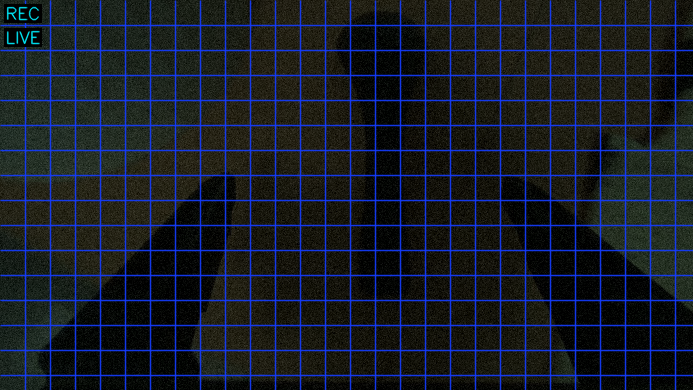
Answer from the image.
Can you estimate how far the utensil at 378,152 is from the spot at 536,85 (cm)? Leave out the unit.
9.2
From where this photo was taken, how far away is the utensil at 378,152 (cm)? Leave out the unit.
14.5
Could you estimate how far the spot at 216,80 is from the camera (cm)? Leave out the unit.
16.7
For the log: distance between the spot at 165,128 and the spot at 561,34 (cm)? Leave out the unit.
20.6
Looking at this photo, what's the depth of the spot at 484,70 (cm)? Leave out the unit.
17.4
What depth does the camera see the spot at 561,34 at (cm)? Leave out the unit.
18.6
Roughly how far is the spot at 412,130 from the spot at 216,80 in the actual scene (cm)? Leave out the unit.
9.5
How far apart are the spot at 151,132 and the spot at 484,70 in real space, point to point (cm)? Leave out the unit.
16.0
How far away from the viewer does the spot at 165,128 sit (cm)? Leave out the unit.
16.0
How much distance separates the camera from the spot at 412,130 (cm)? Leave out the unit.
16.1
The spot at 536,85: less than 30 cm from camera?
yep
